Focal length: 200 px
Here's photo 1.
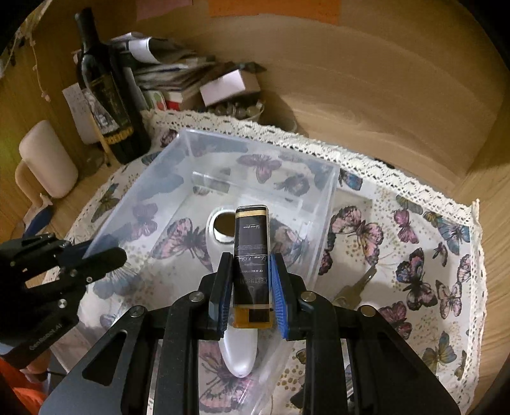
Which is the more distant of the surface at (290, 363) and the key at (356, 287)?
the key at (356, 287)
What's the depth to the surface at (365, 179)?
approx. 244 millimetres
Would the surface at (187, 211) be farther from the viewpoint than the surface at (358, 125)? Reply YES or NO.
NO
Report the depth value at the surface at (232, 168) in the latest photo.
approx. 214 millimetres
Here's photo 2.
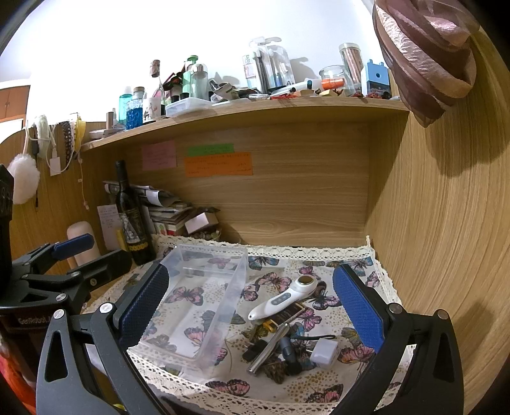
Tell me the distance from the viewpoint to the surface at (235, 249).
approx. 401 millimetres
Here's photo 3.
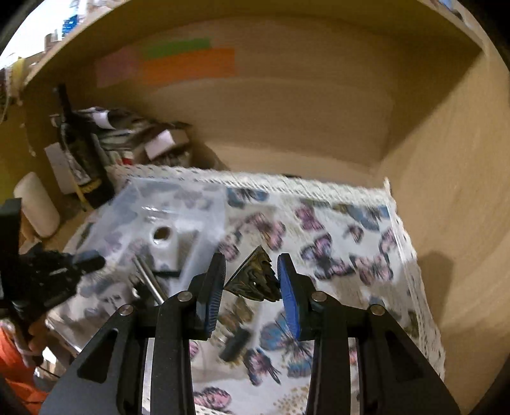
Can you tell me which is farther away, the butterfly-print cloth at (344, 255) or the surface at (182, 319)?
the butterfly-print cloth at (344, 255)
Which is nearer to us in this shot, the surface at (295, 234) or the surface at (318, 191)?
the surface at (295, 234)
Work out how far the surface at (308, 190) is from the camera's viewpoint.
approx. 353 millimetres
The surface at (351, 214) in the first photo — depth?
approx. 216 millimetres
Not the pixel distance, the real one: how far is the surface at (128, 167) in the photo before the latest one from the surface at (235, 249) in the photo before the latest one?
approx. 534 millimetres
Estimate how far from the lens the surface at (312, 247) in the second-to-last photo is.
approx. 549 millimetres
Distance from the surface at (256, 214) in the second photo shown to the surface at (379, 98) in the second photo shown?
approx. 430 millimetres
